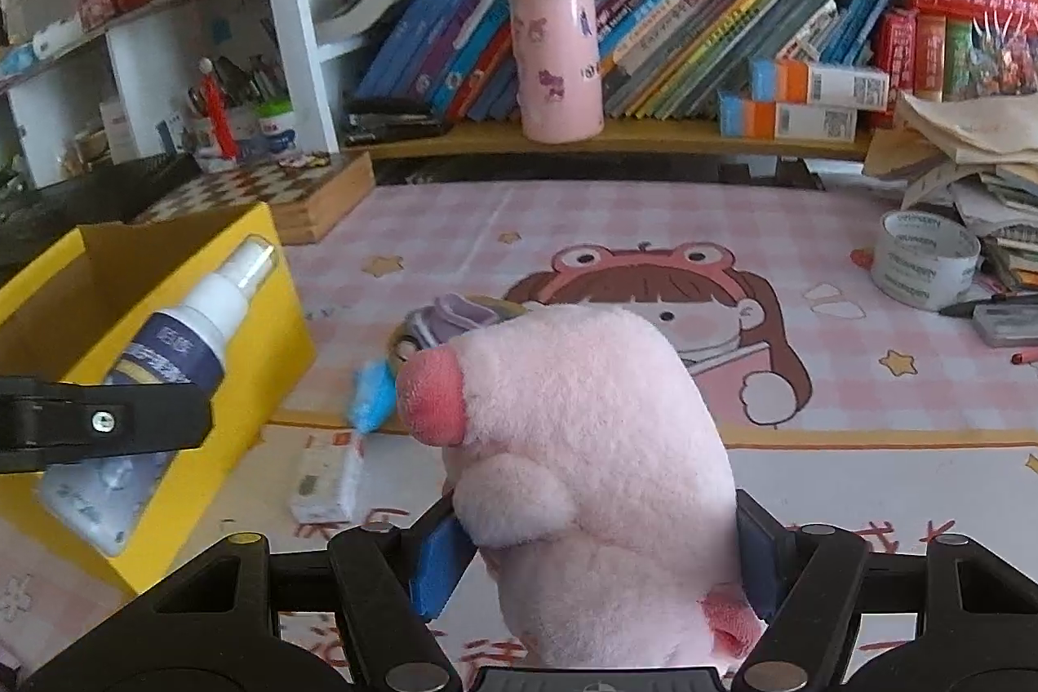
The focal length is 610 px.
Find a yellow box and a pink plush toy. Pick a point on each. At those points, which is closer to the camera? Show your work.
Yellow box: at (85, 323), depth ≈ 37.6 cm
Pink plush toy: at (587, 470), depth ≈ 11.1 cm
Depths: 11.1 < 37.6
Closer: pink plush toy
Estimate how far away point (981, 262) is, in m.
0.434
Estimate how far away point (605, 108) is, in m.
0.636
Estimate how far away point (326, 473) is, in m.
0.283
